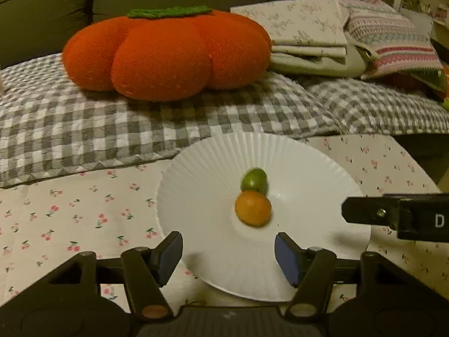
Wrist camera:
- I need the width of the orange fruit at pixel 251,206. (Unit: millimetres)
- It's about 38 mm across.
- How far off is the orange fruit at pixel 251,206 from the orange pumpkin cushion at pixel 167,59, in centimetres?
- Approximately 19.7 cm.
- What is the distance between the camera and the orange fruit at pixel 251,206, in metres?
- That's 0.239 m.
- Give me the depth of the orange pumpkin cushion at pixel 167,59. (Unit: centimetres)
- Somewhere near 27.4 cm.
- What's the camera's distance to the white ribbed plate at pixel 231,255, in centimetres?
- I'd say 21.6 cm.
